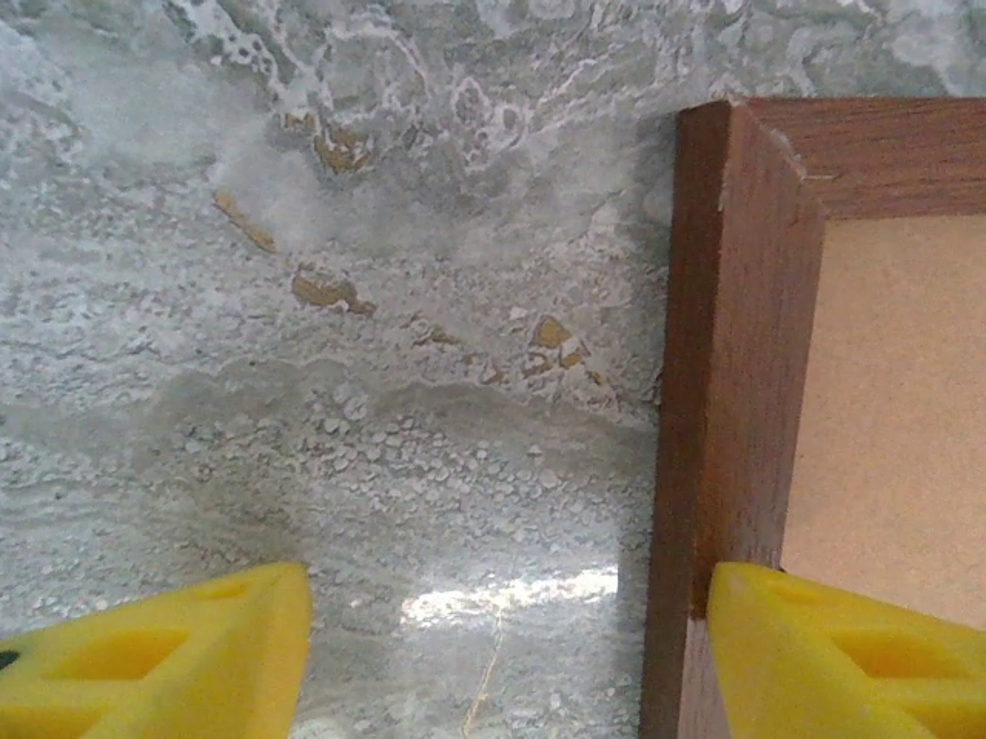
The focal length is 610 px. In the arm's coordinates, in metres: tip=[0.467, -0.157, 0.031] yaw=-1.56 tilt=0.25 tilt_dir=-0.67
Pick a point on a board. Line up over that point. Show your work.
Board: pixel (902, 416)
Where the gripper would land: (498, 559)
Error right in the image ≈ 0.070 m
Error up in the image ≈ 0.023 m
Image right, in the arm's axes = (cos(yaw), sin(yaw)) = (cos(-1.56), sin(-1.56)) = (0.011, -1.000)
Image up, in the arm's axes = (-sin(yaw), cos(yaw)) = (1.000, 0.011)
Move = error right × image right + error up × image up = 0.070 × (0.011, -1.000) + 0.023 × (1.000, 0.011) = (0.024, -0.070) m
Goal = tip + move = (0.467, -0.157) + (0.024, -0.070) = (0.491, -0.227) m
Distance to move = √(0.024² + (-0.070)²) = 0.074 m
Lined up before the move (within 0.02 m)? 0.074 ≥ 0.02, so no
